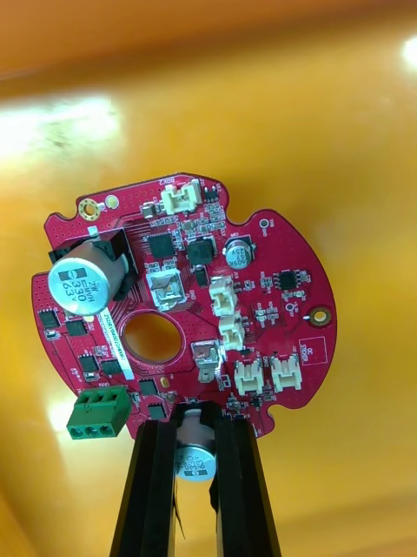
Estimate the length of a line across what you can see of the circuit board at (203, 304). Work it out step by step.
Real span: about 9.7 cm
Endpoints: (33, 306), (334, 304)
Span in pixels = sqrt((334 - 33)^2 + (306 - 304)^2) = 301 px
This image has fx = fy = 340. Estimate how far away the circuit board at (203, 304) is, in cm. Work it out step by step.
Distance from the camera = focal length * real span / span in pixels = 340 * 9.7 / 301 = 11.0 cm
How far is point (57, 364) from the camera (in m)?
0.12
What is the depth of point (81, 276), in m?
0.09
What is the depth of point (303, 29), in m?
0.10
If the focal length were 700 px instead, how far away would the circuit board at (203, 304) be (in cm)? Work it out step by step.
Distance from the camera = focal length * real span / span in pixels = 700 * 9.7 / 301 = 22.6 cm
